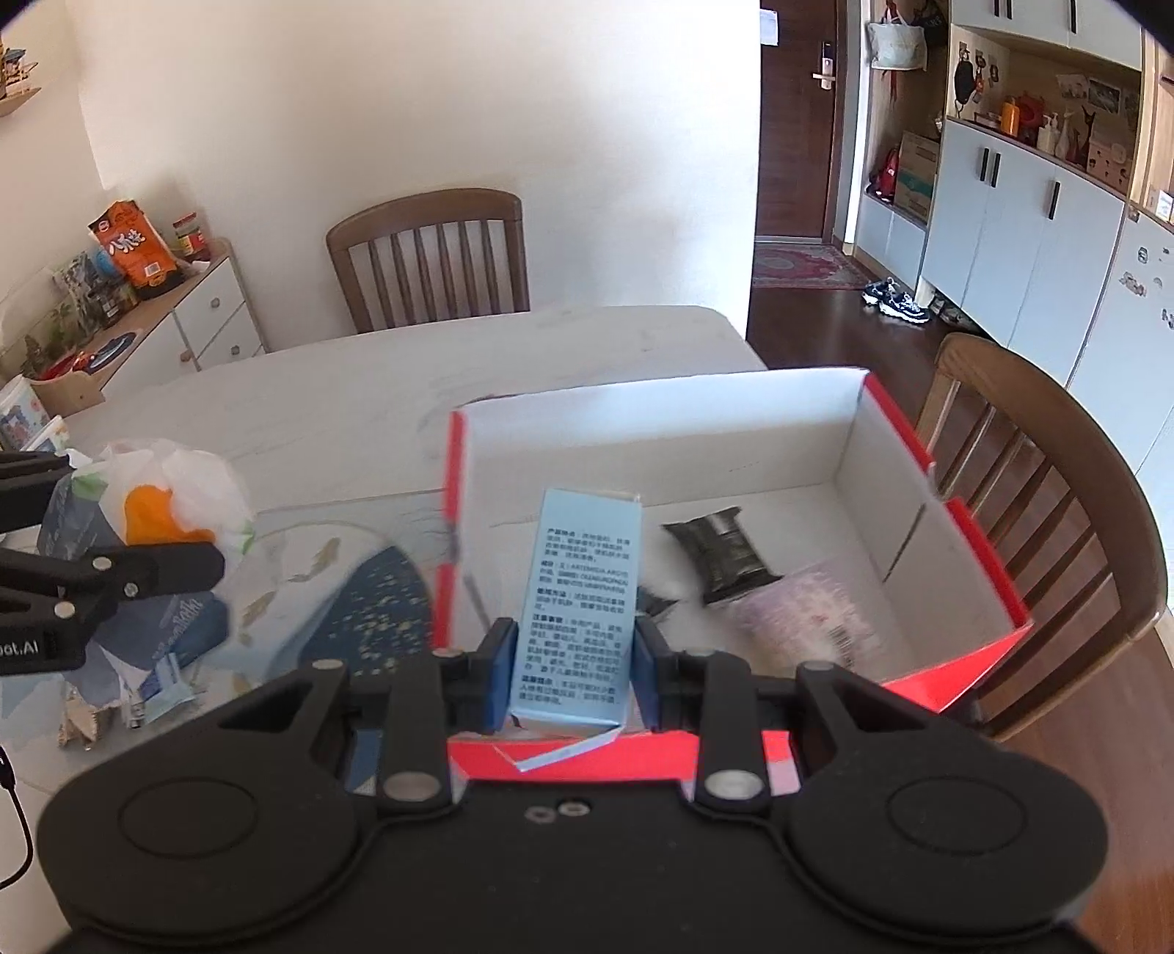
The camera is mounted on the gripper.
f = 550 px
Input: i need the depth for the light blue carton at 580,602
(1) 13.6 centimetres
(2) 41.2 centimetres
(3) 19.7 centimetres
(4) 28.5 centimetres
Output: 1
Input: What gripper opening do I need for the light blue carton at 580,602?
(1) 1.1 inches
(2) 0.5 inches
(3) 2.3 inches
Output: 1
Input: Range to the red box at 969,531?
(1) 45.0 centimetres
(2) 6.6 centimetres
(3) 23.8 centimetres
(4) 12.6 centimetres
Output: 3
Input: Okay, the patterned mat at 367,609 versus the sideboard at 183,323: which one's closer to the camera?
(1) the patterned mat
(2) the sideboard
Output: 1
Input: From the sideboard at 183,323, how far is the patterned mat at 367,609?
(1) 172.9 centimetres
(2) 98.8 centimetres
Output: 2
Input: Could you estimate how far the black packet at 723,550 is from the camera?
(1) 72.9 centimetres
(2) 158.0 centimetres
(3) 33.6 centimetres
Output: 3
